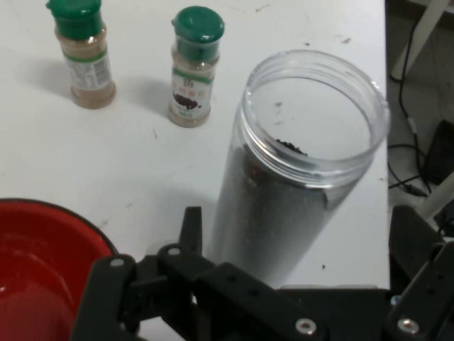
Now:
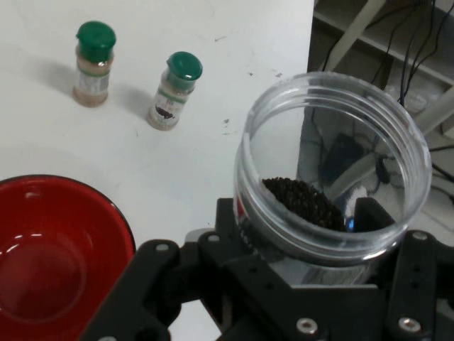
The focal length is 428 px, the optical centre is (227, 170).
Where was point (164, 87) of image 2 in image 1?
[177, 63]
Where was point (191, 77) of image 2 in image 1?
[210, 38]
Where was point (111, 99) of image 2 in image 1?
[122, 96]
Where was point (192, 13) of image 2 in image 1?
out of view
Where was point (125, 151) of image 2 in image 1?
[140, 159]
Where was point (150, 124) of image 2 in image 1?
[172, 121]
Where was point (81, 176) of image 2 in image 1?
[80, 198]
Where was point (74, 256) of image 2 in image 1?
[61, 313]
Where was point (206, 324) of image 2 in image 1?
out of view
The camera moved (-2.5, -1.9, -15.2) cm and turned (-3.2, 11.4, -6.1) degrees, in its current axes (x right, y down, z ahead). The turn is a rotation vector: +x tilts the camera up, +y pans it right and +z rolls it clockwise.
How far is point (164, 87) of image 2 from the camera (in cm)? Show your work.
Same point in image 1: (177, 63)
Lens distortion: small
Without the rotation = (177, 63) rotated by (3.2, -11.4, 6.1) degrees = (100, 22)
Parallax in y = 22 − 87 = -65 px
Pixels from centre = 22 − 170 = -148 px
Depth = (focal length × move down − pixels from centre × move ahead) / parallax = (428 × (-1.9) − (-148) × (-15.2)) / (-65) = (-813.2 − 2249.6) / (-65) = -3062.8 / (-65) = 47.1 cm
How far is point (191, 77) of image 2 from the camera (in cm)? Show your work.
Same point in image 1: (210, 38)
Lens distortion: small
Without the rotation = (210, 38) rotated by (3.2, -11.4, 6.1) degrees = (138, 2)
Parallax in y = 2 − 77 = -75 px
Pixels from centre = 2 − 170 = -168 px
Depth = (focal length × move down − pixels from centre × move ahead) / parallax = (428 × (-1.9) − (-168) × (-15.2)) / (-75) = (-813.2 − 2553.6) / (-75) = -3366.8 / (-75) = 44.9 cm
